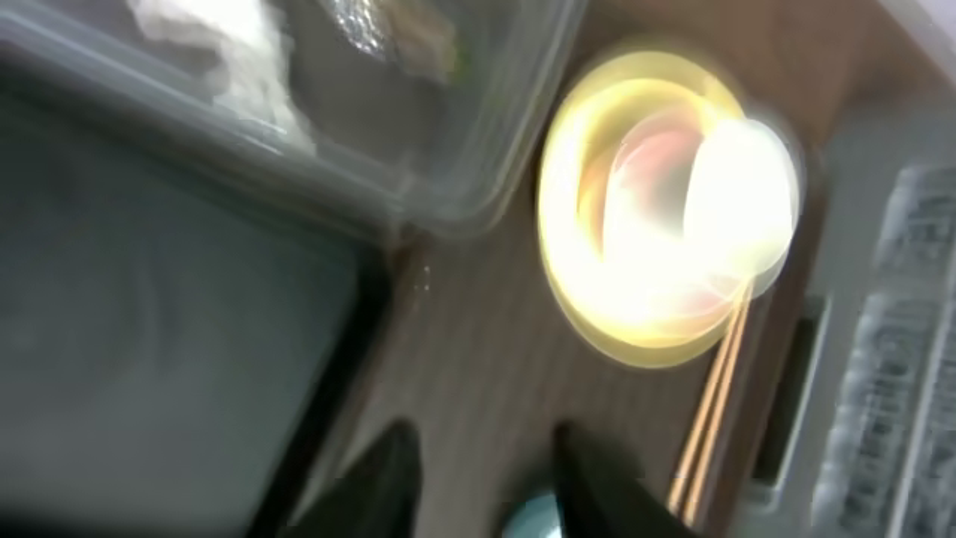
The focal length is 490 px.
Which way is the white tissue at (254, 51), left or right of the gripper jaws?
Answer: left
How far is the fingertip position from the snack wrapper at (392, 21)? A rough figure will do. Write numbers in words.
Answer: twenty-three centimetres
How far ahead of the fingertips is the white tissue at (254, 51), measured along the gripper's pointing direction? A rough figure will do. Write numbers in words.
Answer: eighteen centimetres
